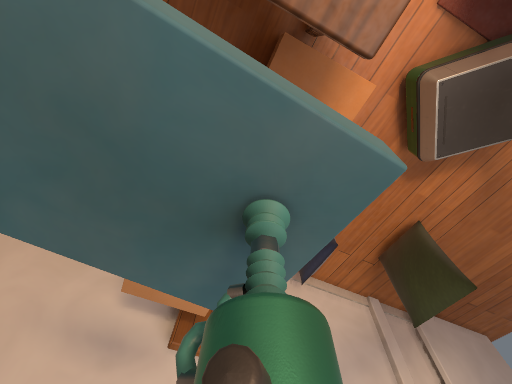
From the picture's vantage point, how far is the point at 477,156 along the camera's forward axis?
148.7 cm

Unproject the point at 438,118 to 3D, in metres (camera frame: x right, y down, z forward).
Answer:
(0.869, -0.350, 1.138)

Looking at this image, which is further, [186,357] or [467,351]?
[467,351]

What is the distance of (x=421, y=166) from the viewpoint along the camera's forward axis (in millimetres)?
1537

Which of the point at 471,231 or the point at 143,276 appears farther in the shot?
the point at 471,231

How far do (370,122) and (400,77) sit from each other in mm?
260

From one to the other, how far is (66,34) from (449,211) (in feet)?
7.167

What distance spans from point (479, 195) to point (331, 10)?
1.792 m

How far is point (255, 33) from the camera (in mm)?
1201

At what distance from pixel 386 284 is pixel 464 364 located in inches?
33.48

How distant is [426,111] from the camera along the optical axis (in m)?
1.160

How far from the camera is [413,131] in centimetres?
129.5

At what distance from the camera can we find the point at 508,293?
213.7 cm

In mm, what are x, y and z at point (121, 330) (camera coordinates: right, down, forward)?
(-683, 704, 1215)

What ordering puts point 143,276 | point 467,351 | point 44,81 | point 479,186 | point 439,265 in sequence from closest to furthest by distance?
point 44,81 < point 143,276 < point 439,265 < point 479,186 < point 467,351

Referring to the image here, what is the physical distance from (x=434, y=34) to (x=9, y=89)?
162.5 centimetres

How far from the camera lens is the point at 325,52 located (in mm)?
1231

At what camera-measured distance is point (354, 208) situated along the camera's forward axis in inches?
4.70

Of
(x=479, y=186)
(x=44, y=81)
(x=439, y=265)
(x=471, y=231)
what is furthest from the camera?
(x=471, y=231)

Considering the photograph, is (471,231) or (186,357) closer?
(186,357)

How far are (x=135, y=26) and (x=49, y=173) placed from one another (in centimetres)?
8.8

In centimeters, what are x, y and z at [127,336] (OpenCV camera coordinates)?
(-64.8, 72.9, 120.6)

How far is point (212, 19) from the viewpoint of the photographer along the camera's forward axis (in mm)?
1178
